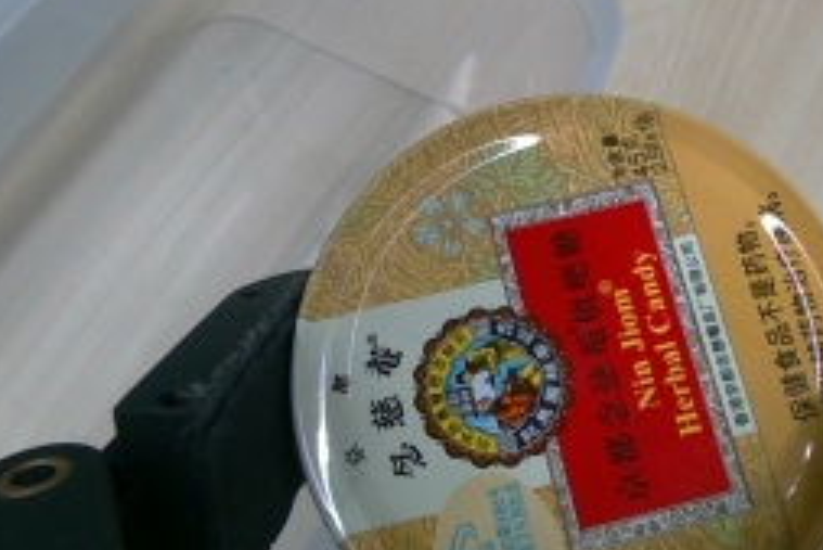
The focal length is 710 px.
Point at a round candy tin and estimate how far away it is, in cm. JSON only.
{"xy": [590, 369], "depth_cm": 8.0}
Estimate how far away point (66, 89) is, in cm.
28.2
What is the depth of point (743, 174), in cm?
8.5
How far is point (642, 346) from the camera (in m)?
0.08
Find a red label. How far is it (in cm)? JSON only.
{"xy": [639, 440], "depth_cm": 7.9}
